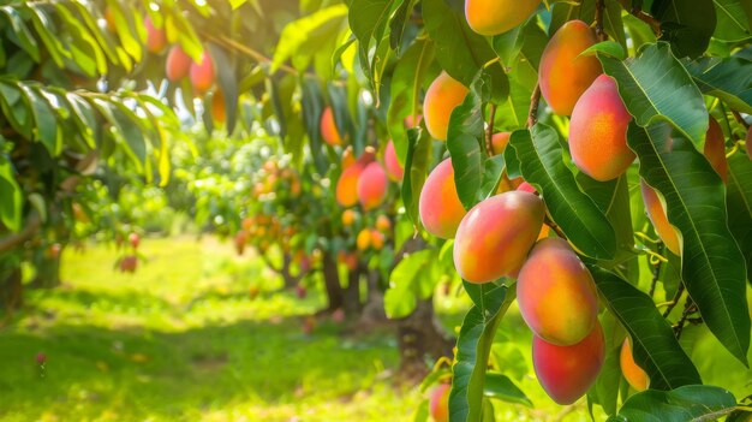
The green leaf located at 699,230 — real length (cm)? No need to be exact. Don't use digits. twenty-five centimetres
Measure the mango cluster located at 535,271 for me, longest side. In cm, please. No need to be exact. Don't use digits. twenty-eight centimetres
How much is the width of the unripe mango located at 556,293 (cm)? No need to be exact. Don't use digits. eight centimetres
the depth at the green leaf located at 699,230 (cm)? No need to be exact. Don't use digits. one hundred sixteen centimetres
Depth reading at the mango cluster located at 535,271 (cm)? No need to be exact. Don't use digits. one hundred twenty-five centimetres
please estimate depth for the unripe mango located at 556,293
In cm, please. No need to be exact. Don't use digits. one hundred twenty-three centimetres
